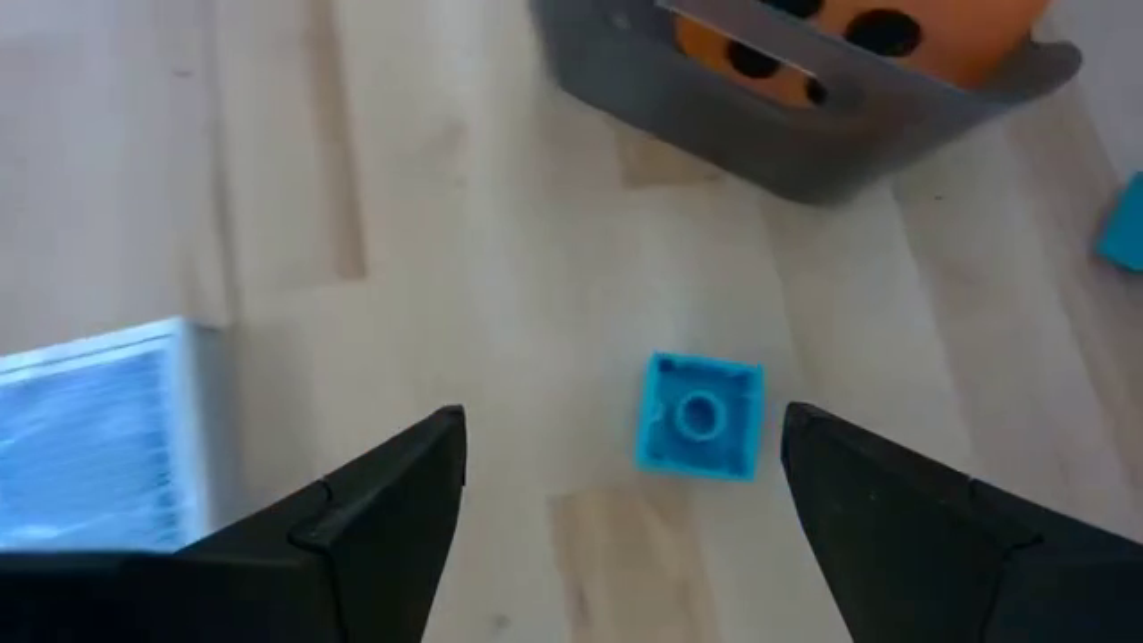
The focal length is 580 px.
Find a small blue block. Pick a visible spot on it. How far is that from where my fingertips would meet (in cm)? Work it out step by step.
Where the fingertips would meet: at (630, 428), depth ≈ 11.0 cm
Small blue block: at (699, 417), depth ≈ 16.1 cm
Ahead = object depth - fingertip depth = 16.1 - 11.0 = 5.1 cm
Right of the fingertips ≈ 2.4 cm
Down from the fingertips ≈ 0.6 cm
Straight-line distance = √(ahead² + right² + down²) = √(5.1² + 2.4² + 0.6²) = 5.7 cm
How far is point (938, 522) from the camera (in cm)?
6.7
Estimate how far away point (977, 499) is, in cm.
6.8
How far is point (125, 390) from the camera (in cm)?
16.2
